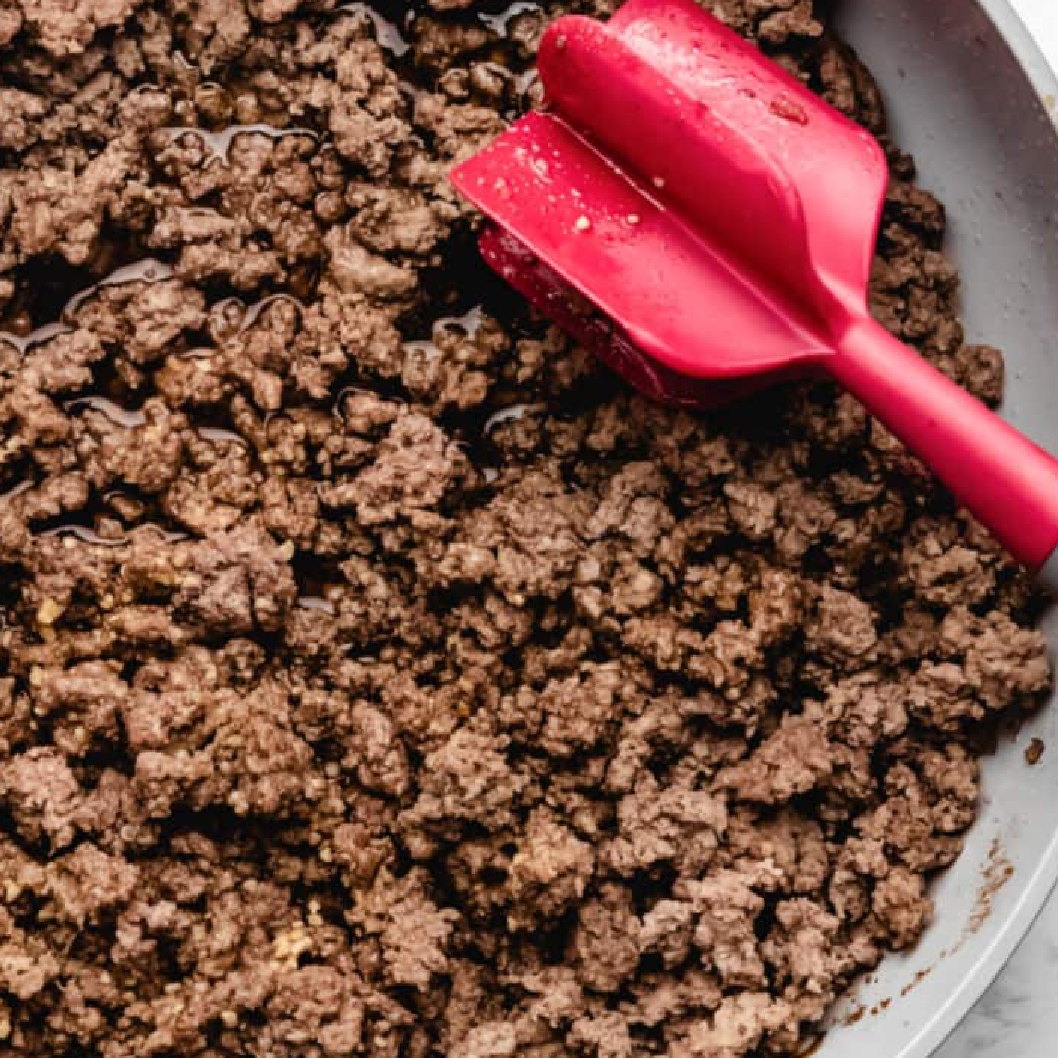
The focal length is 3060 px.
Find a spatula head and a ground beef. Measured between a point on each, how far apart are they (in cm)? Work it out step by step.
Spatula head: pixel (679, 201), depth: about 55.4 cm
Ground beef: pixel (267, 513), depth: about 56.2 cm
Offset in the image plane: about 9.4 cm
Depth offset = 56.2 - 55.4 = 0.8 cm
Straight-line distance = sqrt(offset in the image plane^2 + depth offset^2) = sqrt(9.4^2 + 0.8^2) = 9.4 cm
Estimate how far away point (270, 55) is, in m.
0.575
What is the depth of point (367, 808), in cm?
55.7
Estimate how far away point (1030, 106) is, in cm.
53.8
